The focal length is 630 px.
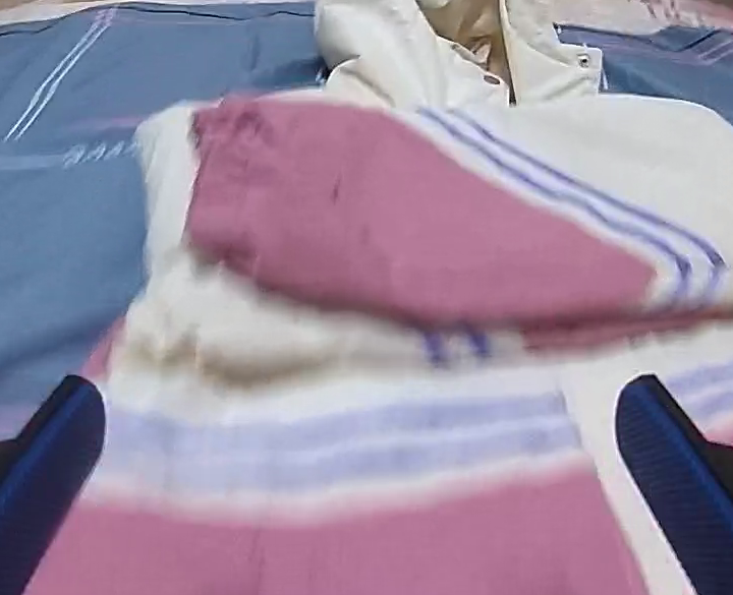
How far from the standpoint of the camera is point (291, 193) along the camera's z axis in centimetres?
29.8

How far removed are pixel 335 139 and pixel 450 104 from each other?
0.170 metres

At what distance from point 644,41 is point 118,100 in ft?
2.191

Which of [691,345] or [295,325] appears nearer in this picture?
[295,325]

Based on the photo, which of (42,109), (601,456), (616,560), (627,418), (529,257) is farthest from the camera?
(42,109)

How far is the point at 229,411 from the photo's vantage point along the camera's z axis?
28.3 centimetres

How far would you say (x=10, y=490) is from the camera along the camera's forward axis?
78mm

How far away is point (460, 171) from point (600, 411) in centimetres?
16.3

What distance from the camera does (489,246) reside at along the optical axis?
31.1 cm

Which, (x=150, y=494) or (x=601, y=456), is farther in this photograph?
(x=601, y=456)

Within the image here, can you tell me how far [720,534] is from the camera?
0.077 meters

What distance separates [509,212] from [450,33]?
0.269m

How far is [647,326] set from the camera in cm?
33.0

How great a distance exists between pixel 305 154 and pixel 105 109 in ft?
0.918

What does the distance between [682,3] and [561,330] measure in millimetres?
910

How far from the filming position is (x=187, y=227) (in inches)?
11.21

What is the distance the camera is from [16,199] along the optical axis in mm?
392

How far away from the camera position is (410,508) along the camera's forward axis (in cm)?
25.3

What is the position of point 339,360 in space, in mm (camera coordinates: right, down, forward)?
(-13, 31, 306)

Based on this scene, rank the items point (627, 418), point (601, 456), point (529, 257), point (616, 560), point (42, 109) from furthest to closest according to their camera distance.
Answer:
point (42, 109) > point (529, 257) > point (601, 456) > point (616, 560) > point (627, 418)

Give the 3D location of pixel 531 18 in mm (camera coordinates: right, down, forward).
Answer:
(144, -235, 486)

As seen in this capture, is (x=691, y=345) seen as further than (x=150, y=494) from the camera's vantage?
Yes

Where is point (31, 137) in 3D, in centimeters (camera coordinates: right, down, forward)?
(-28.5, -12.7, 46.4)
